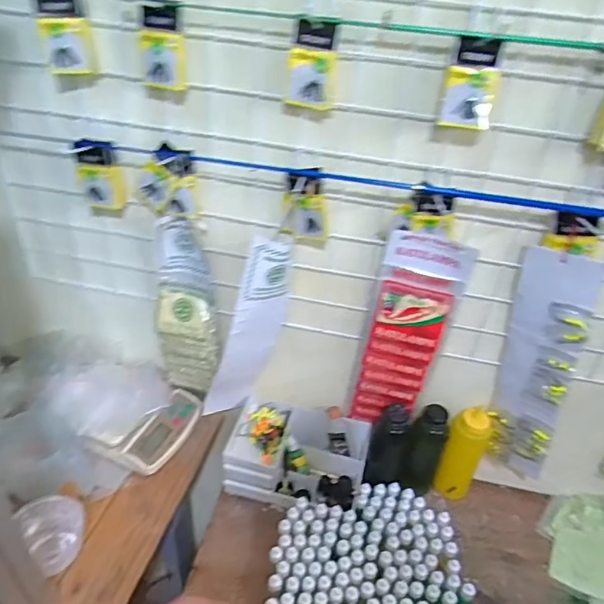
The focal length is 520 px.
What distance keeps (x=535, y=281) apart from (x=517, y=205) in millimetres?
110

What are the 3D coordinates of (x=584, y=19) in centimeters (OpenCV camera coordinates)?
(29.0, -29.0, 53.1)

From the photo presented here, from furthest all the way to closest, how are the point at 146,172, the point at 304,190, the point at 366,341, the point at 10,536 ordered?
the point at 366,341, the point at 146,172, the point at 304,190, the point at 10,536

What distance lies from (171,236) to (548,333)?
21.51 inches

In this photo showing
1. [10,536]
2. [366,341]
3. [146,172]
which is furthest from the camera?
[366,341]

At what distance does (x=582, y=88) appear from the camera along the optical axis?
56.4 centimetres

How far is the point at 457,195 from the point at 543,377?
29.9 centimetres

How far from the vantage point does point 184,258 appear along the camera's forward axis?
779 mm

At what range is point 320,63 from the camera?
1.908 feet

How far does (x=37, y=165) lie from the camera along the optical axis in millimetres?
754

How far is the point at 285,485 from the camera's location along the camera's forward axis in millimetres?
890

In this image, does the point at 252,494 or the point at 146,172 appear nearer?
the point at 146,172

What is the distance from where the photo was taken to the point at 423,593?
74.2 cm

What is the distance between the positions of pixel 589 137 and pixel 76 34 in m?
0.602

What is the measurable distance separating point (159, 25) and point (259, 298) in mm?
363

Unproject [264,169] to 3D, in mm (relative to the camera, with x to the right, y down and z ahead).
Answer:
(-49, -175, 683)

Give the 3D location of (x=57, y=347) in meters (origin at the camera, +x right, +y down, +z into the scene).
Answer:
(-0.426, 0.080, 0.905)

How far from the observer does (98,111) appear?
686mm

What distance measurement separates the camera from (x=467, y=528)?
886 millimetres

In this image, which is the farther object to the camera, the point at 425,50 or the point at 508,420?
the point at 508,420

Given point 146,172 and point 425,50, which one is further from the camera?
point 146,172

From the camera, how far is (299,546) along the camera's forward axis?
2.576 feet

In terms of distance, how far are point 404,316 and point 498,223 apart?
18.0 centimetres
